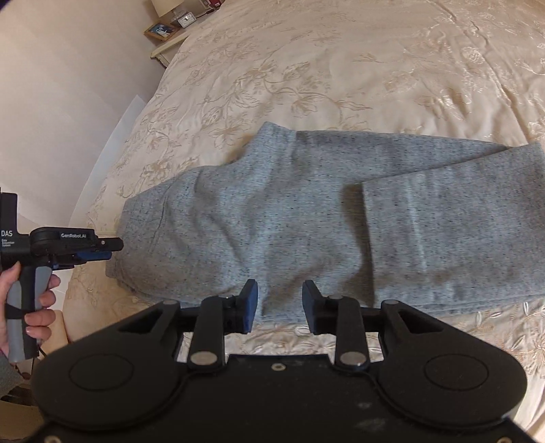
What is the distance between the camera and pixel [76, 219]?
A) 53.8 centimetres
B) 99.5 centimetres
B

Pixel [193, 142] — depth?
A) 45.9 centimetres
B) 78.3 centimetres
A

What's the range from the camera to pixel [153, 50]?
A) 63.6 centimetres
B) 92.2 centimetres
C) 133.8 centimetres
C

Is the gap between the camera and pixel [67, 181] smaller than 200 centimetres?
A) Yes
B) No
A

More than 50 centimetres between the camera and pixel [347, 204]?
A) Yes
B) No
B

